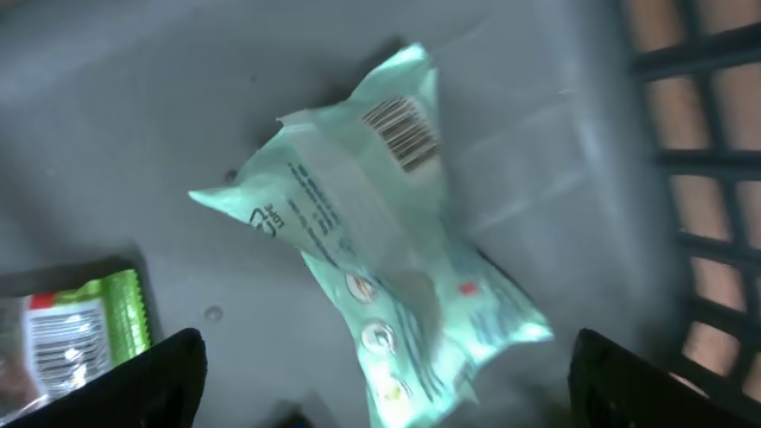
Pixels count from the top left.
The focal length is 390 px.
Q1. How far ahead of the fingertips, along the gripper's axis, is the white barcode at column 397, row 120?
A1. 5.5cm.

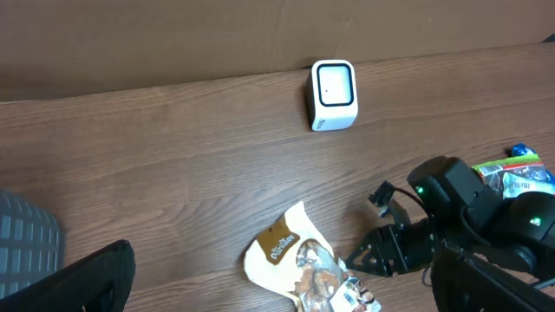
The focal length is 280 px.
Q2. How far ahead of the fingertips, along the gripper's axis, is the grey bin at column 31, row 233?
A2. 20.8cm.

